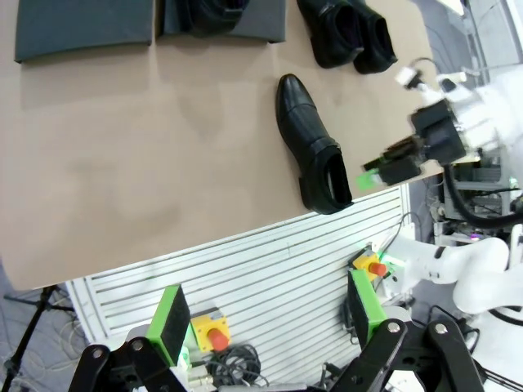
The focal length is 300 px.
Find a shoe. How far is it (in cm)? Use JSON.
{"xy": [324, 184], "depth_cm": 51.2}
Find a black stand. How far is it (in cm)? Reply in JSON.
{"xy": [44, 304], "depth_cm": 73.9}
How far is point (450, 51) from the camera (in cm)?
264.0
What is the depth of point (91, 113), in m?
0.39
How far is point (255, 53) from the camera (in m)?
0.52
